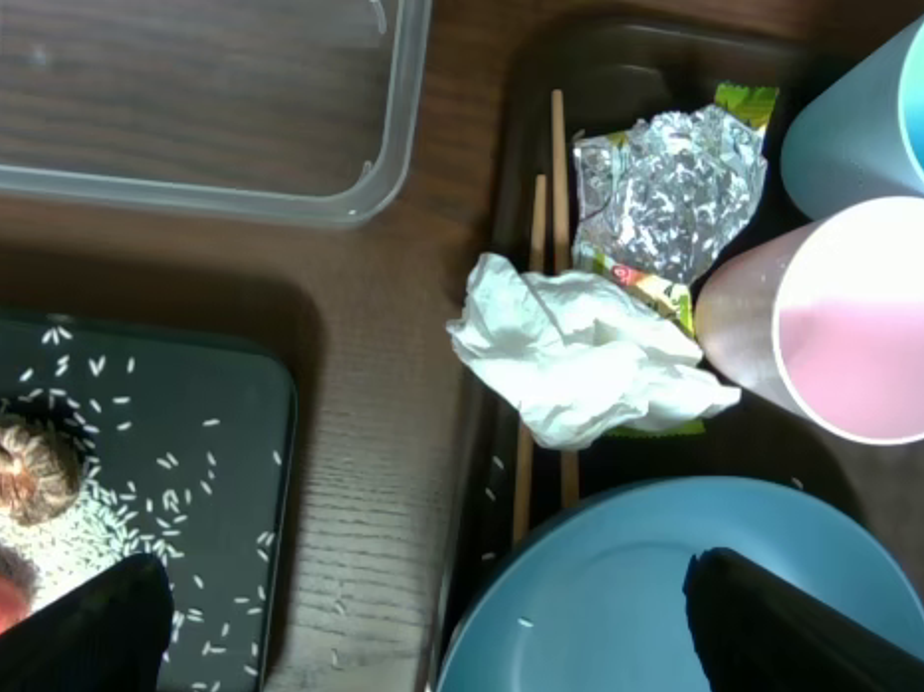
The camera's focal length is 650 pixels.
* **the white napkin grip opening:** 6.3cm
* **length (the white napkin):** 9.8cm
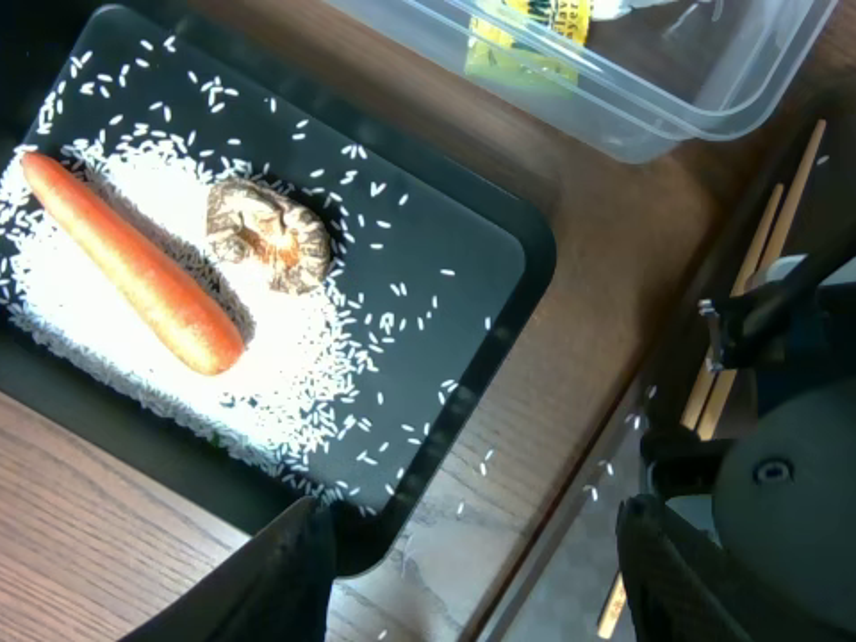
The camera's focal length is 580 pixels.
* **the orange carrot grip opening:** 2.4cm
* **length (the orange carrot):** 13.8cm
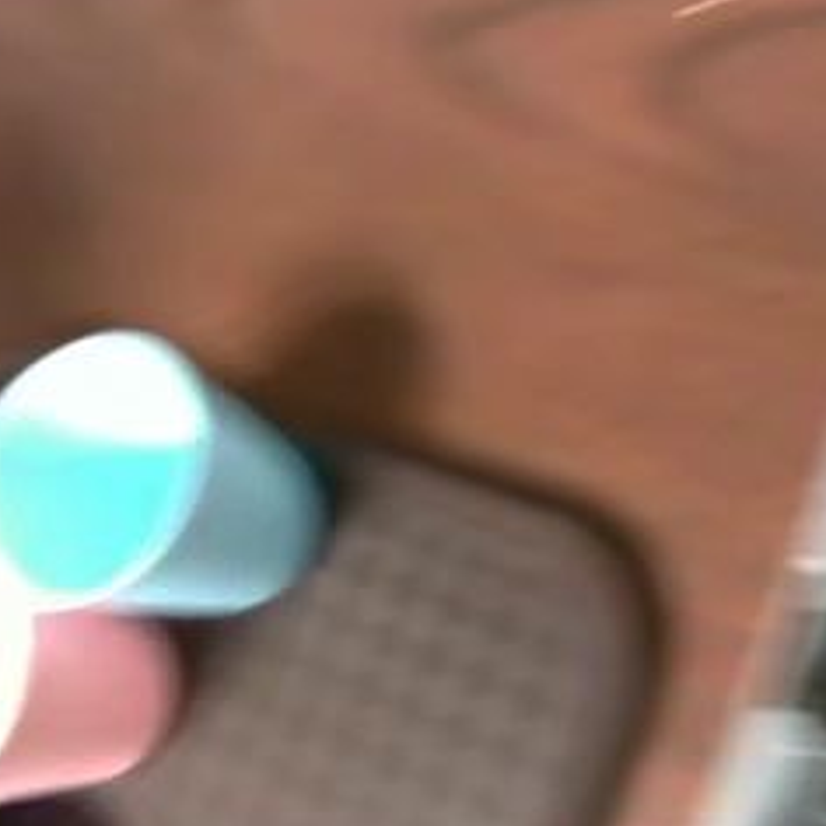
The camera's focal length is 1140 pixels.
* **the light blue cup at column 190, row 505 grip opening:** 9.6cm
